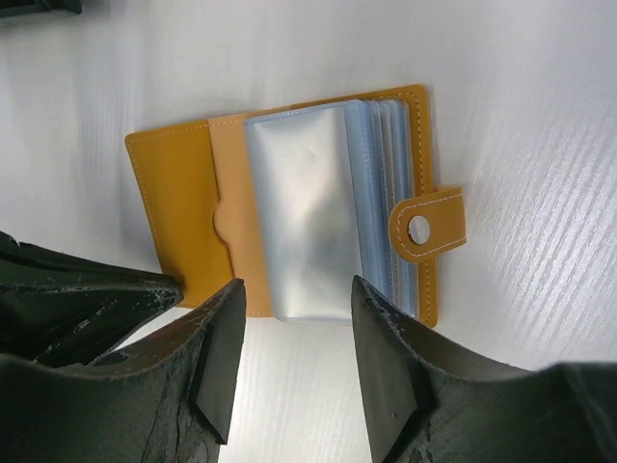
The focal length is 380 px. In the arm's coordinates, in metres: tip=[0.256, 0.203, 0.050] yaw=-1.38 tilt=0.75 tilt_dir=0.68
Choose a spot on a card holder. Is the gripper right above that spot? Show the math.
Card holder: pixel (191, 168)
Spot straight below the gripper: (321, 268)
Error right in the image ≈ -0.077 m
Error up in the image ≈ 0.042 m
Image right, in the arm's axes = (cos(yaw), sin(yaw)) = (cos(-1.38), sin(-1.38)) = (0.190, -0.982)
Image up, in the arm's axes = (-sin(yaw), cos(yaw)) = (0.982, 0.190)
Move = error right × image right + error up × image up = -0.077 × (0.190, -0.982) + 0.042 × (0.982, 0.190) = (0.027, 0.084) m
Target = tip + move = (0.256, 0.203) + (0.027, 0.084) = (0.283, 0.287) m
Length of the move = √(0.027² + 0.084²) = 0.088 m
Lined up (within 0.02 m)? 0.088 ≥ 0.02, so no
